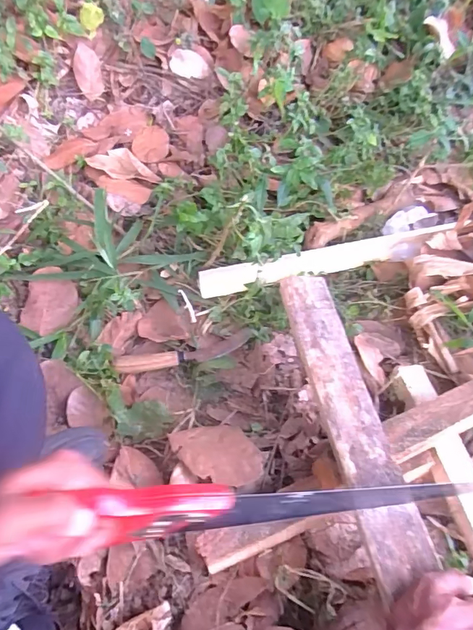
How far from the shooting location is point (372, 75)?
0.938 metres

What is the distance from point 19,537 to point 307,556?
11.81 inches

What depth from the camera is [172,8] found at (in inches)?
37.10

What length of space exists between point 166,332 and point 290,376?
186mm

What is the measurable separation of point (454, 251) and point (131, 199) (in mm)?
525

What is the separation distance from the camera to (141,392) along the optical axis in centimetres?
58.4

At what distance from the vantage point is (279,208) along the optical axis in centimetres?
69.9

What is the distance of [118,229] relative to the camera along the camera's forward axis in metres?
0.744

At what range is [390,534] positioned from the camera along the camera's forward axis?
1.300 ft

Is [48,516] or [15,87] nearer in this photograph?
[48,516]

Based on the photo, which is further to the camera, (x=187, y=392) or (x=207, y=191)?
(x=207, y=191)

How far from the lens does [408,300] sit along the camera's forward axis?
600 millimetres

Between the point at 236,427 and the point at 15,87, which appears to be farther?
the point at 15,87

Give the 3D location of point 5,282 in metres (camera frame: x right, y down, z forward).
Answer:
(-0.341, -0.047, 0.650)

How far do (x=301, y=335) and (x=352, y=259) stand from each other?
23.4 centimetres

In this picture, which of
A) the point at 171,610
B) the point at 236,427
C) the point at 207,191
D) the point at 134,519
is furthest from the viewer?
the point at 207,191

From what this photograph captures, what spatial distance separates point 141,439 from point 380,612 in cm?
30.1

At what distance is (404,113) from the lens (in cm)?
89.6

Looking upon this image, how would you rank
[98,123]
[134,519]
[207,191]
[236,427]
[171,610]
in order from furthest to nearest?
[98,123] → [207,191] → [236,427] → [171,610] → [134,519]

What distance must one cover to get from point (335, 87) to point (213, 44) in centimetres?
28.0

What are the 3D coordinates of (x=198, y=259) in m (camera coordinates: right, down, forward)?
(-0.060, -0.088, 0.692)

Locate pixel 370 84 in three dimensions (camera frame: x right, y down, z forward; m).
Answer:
(0.287, -0.494, 0.942)

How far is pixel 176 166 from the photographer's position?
80.5cm
